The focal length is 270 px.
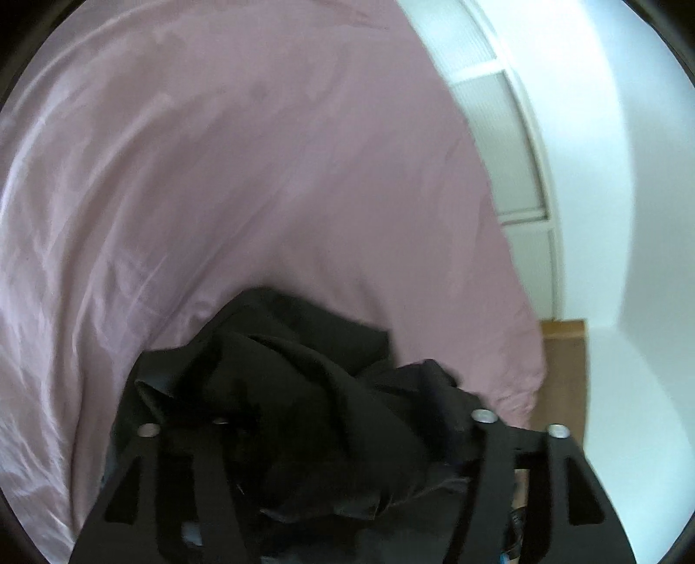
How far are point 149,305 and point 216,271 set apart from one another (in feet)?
0.162

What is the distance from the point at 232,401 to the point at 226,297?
0.099 metres

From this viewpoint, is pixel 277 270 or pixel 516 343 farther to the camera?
pixel 516 343

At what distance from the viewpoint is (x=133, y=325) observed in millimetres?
109

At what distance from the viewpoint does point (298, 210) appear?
0.688 ft

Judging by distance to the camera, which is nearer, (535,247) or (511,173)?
(511,173)

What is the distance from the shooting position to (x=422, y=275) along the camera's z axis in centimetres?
38.1

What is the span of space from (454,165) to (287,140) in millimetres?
463

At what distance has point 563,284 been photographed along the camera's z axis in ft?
3.641

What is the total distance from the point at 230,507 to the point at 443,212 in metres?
0.498

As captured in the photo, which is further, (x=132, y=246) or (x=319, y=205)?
(x=319, y=205)

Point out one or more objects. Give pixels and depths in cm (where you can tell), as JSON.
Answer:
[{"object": "bunched black garment", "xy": [304, 360]}, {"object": "pink bed sheet", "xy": [217, 173], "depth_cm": 15.1}]

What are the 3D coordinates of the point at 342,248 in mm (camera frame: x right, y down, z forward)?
(-10, -44, 248)

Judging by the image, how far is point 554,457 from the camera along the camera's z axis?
0.051m

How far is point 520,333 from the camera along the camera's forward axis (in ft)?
2.870

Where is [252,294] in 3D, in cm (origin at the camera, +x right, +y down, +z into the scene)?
(-6.6, -0.1, 16.9)

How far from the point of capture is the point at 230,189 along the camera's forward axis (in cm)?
16.0

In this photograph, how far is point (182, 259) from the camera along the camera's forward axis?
0.442 ft
